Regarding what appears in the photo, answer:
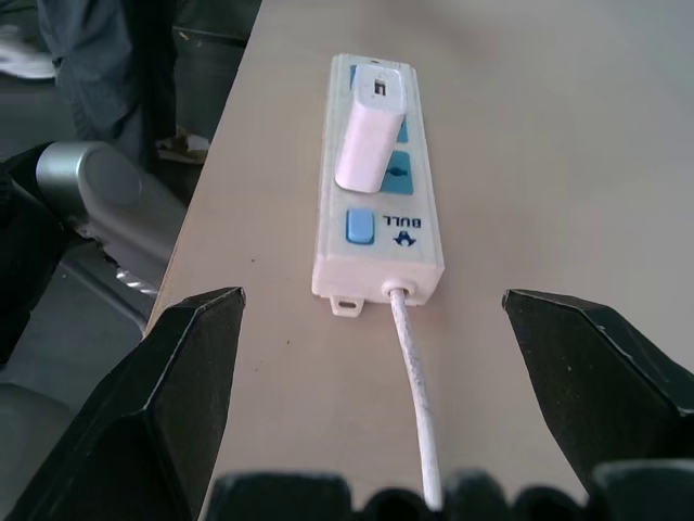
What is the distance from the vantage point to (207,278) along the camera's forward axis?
208mm

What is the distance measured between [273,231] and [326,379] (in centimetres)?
8.6

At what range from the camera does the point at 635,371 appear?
6.2 cm

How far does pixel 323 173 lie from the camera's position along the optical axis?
0.687ft

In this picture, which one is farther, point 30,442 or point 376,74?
point 30,442

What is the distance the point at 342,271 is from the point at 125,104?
3.009 feet

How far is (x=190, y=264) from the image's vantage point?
0.692 ft

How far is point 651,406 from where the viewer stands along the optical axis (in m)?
0.060

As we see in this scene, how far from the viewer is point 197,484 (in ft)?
0.230

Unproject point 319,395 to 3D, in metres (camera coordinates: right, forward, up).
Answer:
(-0.009, 0.182, -0.058)

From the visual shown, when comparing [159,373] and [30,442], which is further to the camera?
[30,442]

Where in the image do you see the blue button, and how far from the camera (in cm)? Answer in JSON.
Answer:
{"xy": [359, 228], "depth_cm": 18.4}

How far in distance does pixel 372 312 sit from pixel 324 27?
28.4 centimetres

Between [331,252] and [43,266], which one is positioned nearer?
[331,252]

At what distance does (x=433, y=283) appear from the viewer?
0.189m

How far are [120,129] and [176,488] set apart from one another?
1048 mm

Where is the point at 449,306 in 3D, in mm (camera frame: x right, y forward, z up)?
(56, 220, -24)

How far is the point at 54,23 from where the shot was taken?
79.7cm
